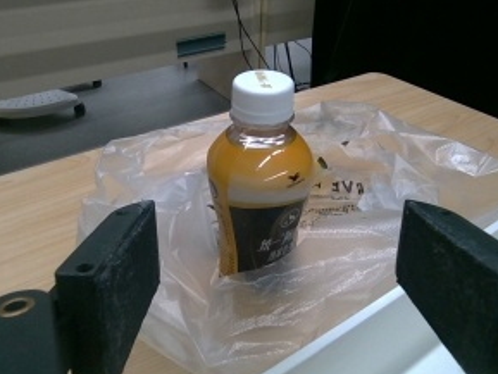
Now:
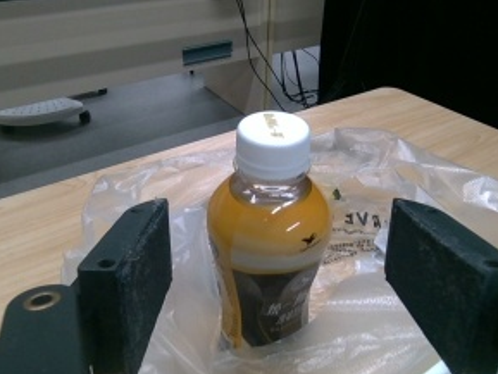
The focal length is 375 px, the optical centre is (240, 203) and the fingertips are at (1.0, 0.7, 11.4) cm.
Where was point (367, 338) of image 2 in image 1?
[344, 260]
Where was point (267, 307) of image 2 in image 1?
[260, 242]
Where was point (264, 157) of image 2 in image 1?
[255, 104]
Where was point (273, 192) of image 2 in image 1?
[263, 140]
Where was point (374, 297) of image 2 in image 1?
[350, 227]
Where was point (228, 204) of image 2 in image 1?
[225, 149]
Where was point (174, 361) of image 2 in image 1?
[180, 287]
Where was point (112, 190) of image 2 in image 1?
[120, 154]
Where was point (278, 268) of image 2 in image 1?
[268, 202]
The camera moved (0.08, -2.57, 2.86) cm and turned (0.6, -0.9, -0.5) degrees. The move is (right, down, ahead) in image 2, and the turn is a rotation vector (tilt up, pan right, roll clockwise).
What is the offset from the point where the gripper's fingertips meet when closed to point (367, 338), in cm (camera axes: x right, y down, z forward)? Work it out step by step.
Match in image 1: (344, 260)
Lens distortion: small
With the camera's turn undone = (344, 260) rotated by (-0.6, 0.9, 0.5) degrees = (350, 265)
Disparity in y = 265 − 338 = -73 px
Pixels from centre = 265 − 203 = 62 px
Depth = (focal length × move down − pixels from centre × move ahead) / disparity = (375 × (-2.57) − 62 × 2.86) / (-73) = (-963.75 − 177.32) / (-73) = -1141.07 / (-73) = 15.6 cm
Right of the camera = (x − centre x) × depth / focal length = (367 − 240) × 15.6 / 375 = 5.3 cm
Down from the camera = (y − centre y) × depth / focal length = (338 − 203) × 15.6 / 375 = 5.6 cm
From the fingertips = (right, down, depth) − fingertips = (5.3, 5.6, 15.6) − (1.0, 0.7, 11.4) = (4.3, 4.9, 4.2) cm
Between the fingers? no
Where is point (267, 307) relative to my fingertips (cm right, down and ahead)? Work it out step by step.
Match in image 1: (260, 242)
Lens distortion: small
With the camera's turn undone = (260, 242) rotated by (-0.6, 0.9, 0.5) degrees = (266, 246)
Disparity in y = 246 − 307 = -61 px
Pixels from centre = 246 − 203 = 43 px
Depth = (focal length × move down − pixels from centre × move ahead) / disparity = (375 × (-2.57) − 43 × 2.86) / (-61) = (-963.75 − 122.98) / (-61) = -1086.73 / (-61) = 17.8 cm
Right of the camera = (x − centre x) × depth / focal length = (267 − 240) × 17.8 / 375 = 1.3 cm
Down from the camera = (y − centre y) × depth / focal length = (307 − 203) × 17.8 / 375 = 4.9 cm
From the fingertips = (right, down, depth) − fingertips = (1.3, 4.9, 17.8) − (1.0, 0.7, 11.4) = (0.3, 4.2, 6.4) cm
Between the fingers? no
